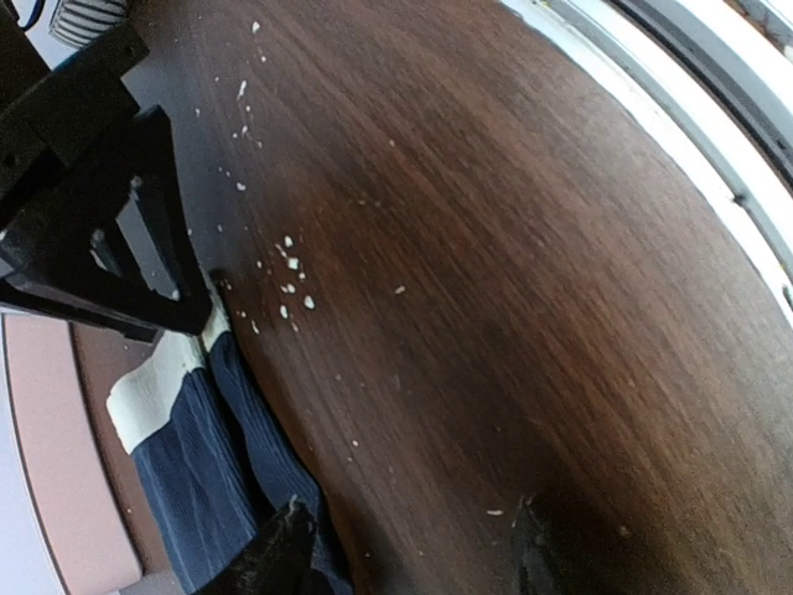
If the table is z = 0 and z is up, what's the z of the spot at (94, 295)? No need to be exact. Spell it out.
six centimetres
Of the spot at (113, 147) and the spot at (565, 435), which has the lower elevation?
the spot at (565, 435)
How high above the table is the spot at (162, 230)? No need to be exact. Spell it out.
four centimetres
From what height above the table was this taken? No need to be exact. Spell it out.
nine centimetres
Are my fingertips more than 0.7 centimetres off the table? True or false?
true
